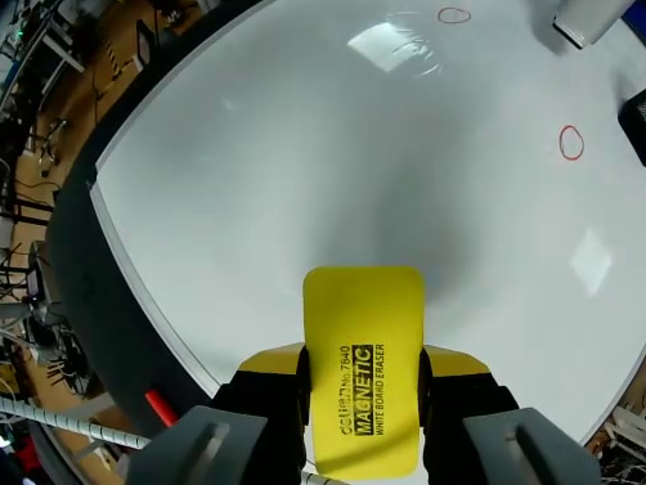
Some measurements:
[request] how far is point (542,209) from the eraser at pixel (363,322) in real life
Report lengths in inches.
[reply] 6.5 inches
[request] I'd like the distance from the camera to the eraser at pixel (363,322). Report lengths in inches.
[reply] 3.8 inches
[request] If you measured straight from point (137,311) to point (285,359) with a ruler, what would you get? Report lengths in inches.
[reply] 7.3 inches
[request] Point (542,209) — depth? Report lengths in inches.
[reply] 6.0 inches
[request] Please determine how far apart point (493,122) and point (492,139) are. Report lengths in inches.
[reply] 0.6 inches
